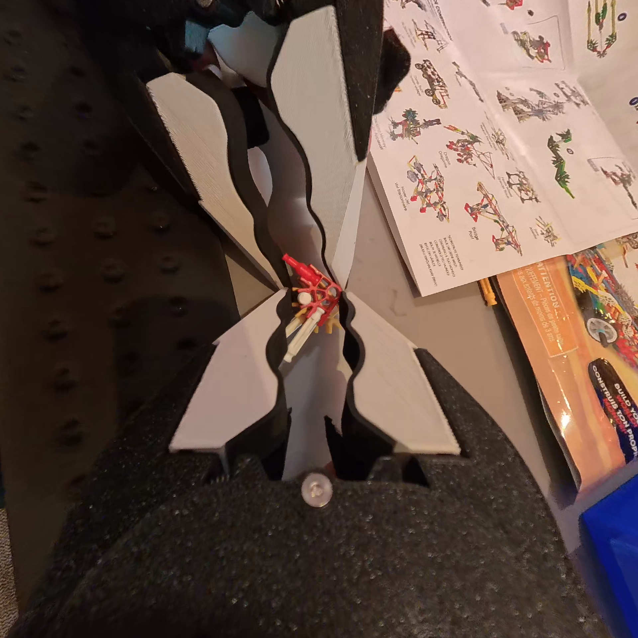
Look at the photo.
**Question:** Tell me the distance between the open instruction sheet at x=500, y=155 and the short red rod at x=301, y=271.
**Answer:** Around 198 mm, point to point.

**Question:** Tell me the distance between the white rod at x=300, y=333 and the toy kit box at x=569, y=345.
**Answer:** Around 188 mm, point to point.

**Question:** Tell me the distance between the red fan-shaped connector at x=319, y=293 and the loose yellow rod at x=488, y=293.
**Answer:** Around 134 mm, point to point.

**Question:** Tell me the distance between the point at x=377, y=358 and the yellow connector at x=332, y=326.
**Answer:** Around 62 mm, point to point.

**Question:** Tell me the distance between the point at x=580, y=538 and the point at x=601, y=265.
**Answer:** Around 211 mm, point to point.

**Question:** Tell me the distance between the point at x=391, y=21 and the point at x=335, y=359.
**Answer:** Around 275 mm, point to point.

